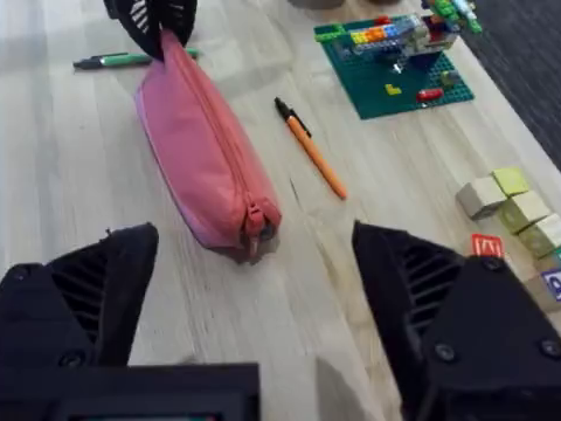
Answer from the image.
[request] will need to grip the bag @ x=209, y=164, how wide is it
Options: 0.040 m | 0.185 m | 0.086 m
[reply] 0.086 m
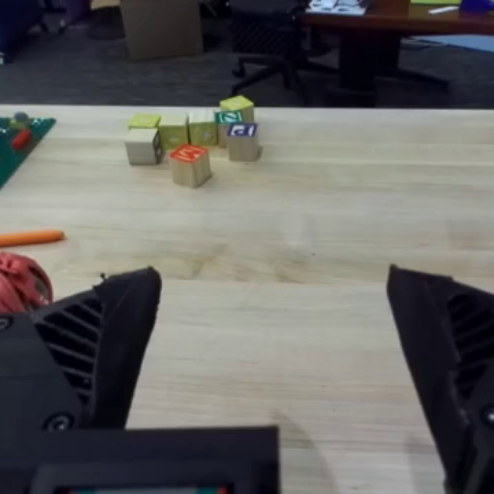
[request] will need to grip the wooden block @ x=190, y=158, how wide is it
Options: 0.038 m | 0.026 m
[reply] 0.038 m
